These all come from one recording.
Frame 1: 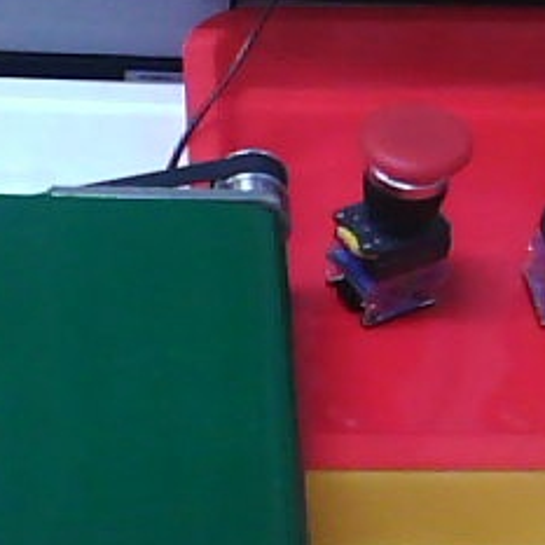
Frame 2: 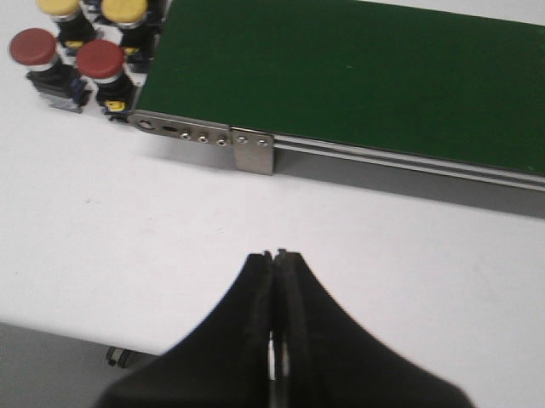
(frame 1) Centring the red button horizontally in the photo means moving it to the left.
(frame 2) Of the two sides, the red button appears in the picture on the left.
